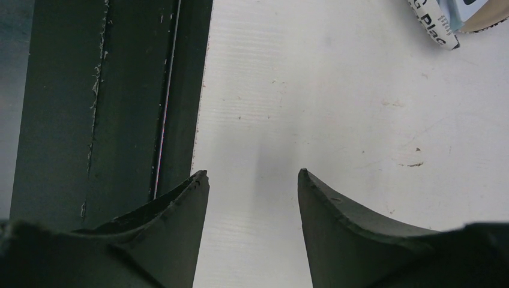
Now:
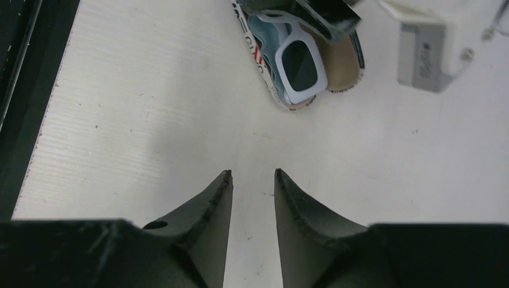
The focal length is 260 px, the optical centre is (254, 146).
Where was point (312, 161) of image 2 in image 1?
[451, 125]
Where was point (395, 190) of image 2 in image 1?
out of view
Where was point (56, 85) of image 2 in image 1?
[204, 86]
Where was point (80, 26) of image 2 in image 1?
[215, 29]
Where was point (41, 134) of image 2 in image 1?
[197, 131]
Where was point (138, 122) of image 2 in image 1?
[274, 108]
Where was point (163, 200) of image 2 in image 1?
hidden
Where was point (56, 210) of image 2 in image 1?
[217, 195]
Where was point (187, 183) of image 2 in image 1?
[324, 161]
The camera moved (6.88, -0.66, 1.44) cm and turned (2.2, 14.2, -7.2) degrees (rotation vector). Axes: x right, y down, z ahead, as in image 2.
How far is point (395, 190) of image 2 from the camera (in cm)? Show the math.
Match in image 1: out of view, so can't triangulate
Estimated depth ≈ 33.9 cm
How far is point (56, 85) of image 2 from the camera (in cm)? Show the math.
Match in image 1: (204, 86)
Lens distortion: small
Without the rotation = (204, 86) rotated by (-2.2, -14.2, 7.2) degrees = (141, 82)
Disparity in x = 141 − 56 = 85 px
Pixels from centre = 141 − 254 = -113 px
Depth = (focal length × move right − pixels from centre × move ahead) ÷ disparity = (260 × 6.88 − (-113) × 1.44) ÷ 85 = (1788.8 − (-162.72)) ÷ 85 = 1951.52 ÷ 85 = 23.0 cm
